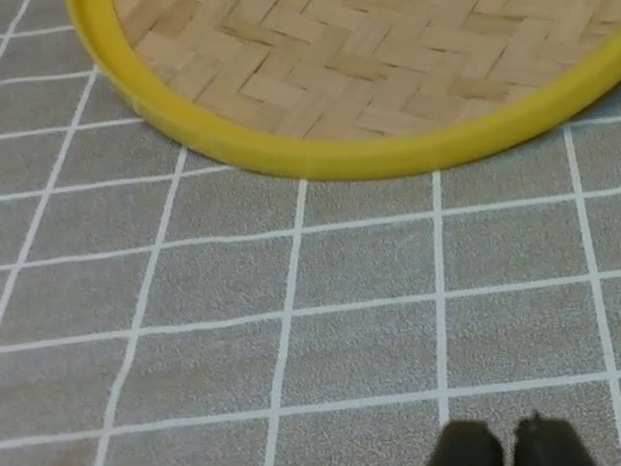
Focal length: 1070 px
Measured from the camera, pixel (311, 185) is 15.0in away.
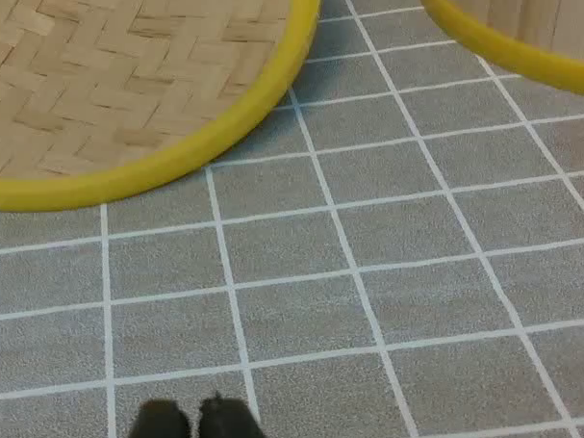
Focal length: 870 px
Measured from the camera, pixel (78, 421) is 11.0in away.
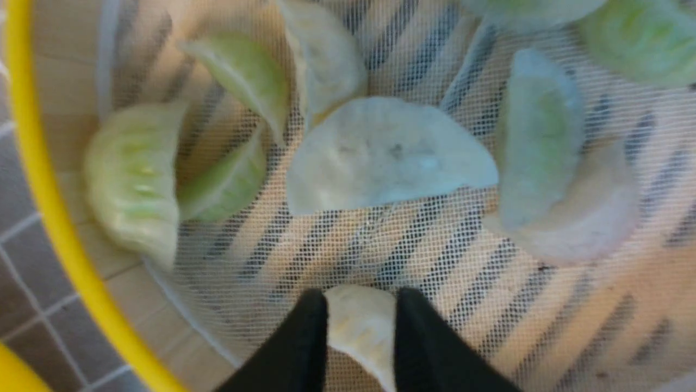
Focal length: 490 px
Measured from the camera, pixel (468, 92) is 5.6in away.
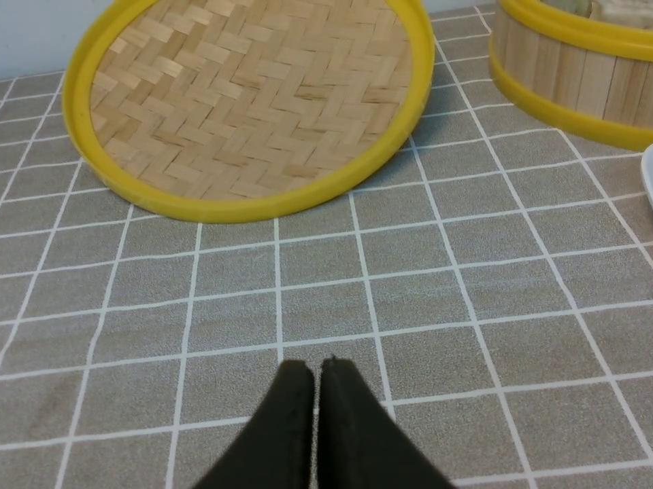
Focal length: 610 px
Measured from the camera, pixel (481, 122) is 16.9in away.
